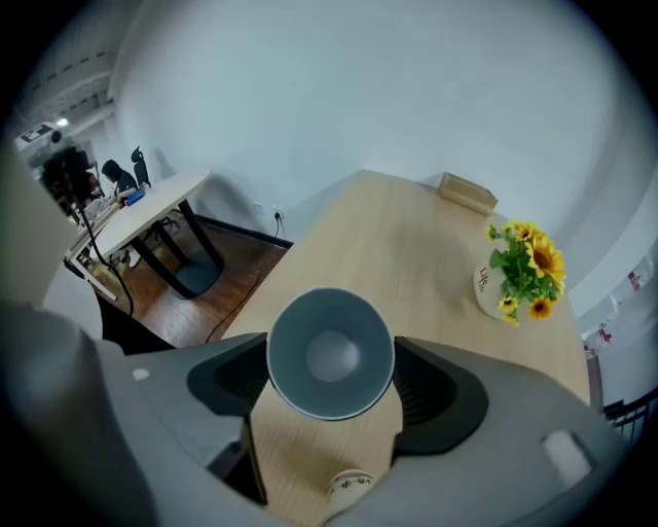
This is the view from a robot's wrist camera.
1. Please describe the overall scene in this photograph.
A gripper holds a grey-blue cup above a light wooden table in a white-walled room. A bunch of yellow flowers in a white container and a small box-like object rest on the table. In the background on the left, there is a white table with dark legs on a brown floor, and a dark-haired person is visible beyond it.
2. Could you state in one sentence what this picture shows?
The picture shows a wide-angle view of a gripper holding a cup over a light wooden table in an indoor space.
3. Where along the depth axis is the grey-blue paper cup @ <330, 354>, counting from the camera? In inches, please.
4
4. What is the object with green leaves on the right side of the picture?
It is a bunch of yellow sunflower-like flowers in a white container.
